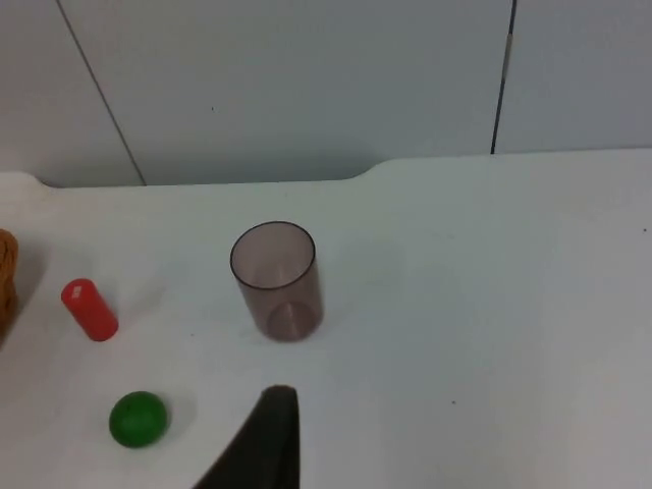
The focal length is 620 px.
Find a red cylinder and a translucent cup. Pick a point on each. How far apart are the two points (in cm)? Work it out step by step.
Red cylinder: pixel (83, 300), depth ≈ 54.2 cm
Translucent cup: pixel (272, 257), depth ≈ 54.3 cm
Gap across the image ≈ 16.8 cm
Depth gap = 54.3 − 54.2 = 0.1 cm
Distance = √(gap across the image² + depth gap²) = √(16.8² + 0.1²) = 16.8 cm
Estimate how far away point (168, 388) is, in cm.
54.5
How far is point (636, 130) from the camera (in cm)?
64.8
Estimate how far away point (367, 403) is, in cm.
51.5
